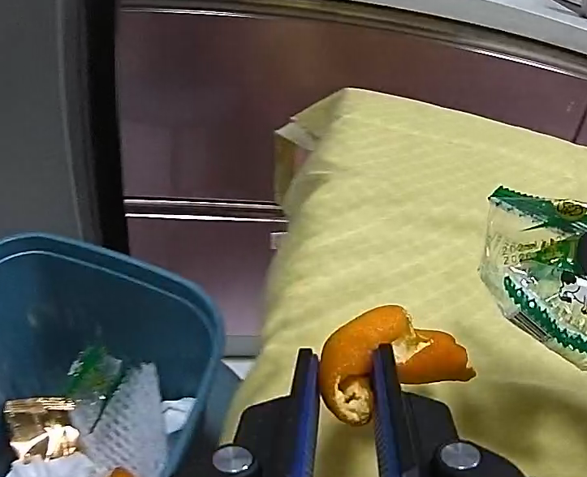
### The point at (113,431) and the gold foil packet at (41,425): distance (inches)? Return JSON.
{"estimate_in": 2.7}

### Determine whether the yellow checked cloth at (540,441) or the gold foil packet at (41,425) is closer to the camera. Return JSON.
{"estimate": "yellow checked cloth"}

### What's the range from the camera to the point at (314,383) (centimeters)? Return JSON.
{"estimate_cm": 11.1}

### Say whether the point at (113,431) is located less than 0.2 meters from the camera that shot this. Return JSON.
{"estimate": false}

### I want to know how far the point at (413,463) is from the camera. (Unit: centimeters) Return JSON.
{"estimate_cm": 7.9}

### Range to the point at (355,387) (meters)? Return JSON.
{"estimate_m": 0.122}

